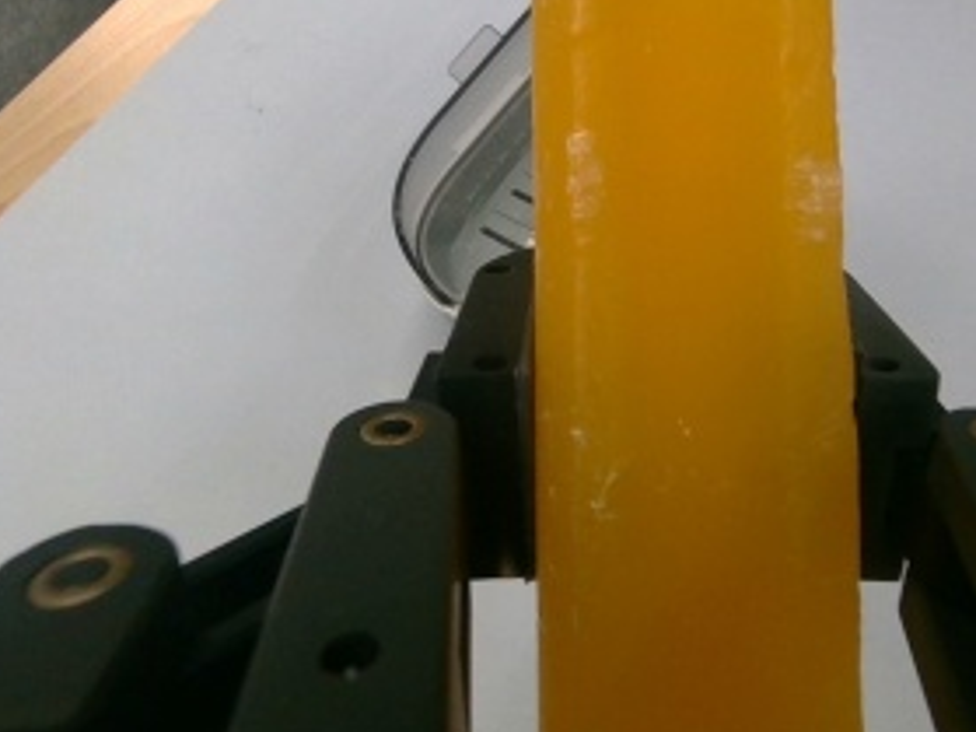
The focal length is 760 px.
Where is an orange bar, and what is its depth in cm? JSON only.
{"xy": [694, 341], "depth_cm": 7.8}
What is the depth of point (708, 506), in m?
0.076
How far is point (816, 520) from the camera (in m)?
0.076
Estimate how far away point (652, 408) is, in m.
0.077
